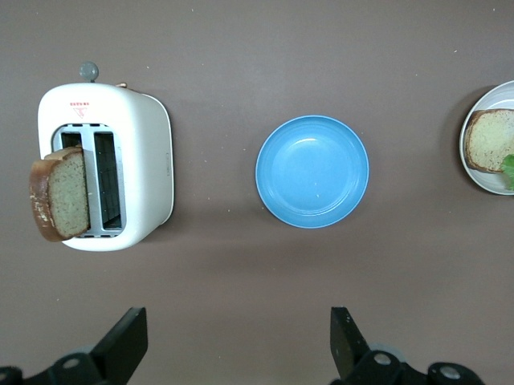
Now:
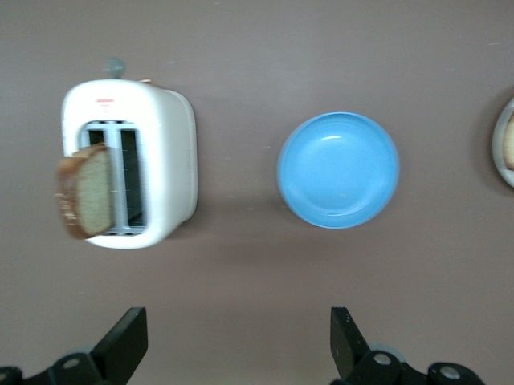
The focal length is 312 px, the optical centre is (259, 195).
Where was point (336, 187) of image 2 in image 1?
[311, 188]
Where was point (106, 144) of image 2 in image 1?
[81, 147]
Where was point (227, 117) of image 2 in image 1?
[204, 120]
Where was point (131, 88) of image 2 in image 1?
[106, 92]
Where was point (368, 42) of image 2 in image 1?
[339, 49]
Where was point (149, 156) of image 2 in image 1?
[125, 158]
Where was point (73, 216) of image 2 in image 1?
[47, 218]
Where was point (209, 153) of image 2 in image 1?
[186, 156]
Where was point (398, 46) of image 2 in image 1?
[368, 52]
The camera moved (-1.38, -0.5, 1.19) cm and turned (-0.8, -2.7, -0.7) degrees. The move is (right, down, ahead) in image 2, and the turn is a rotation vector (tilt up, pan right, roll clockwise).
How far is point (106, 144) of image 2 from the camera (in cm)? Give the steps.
Same point in image 1: (81, 147)
Lens distortion: small
Without the rotation = (81, 147) rotated by (0.8, 2.7, 0.7) degrees = (100, 142)
Parallax in x = 100 − 106 = -6 px, too small to triangulate
Depth by eye ≈ 39.9 cm
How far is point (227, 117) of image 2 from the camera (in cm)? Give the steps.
Same point in image 1: (204, 120)
Lens distortion: small
Without the rotation = (204, 120) rotated by (0.8, 2.7, 0.7) degrees = (220, 115)
Parallax in x = 220 − 227 = -7 px, too small to triangulate
Depth by eye ≈ 53.3 cm
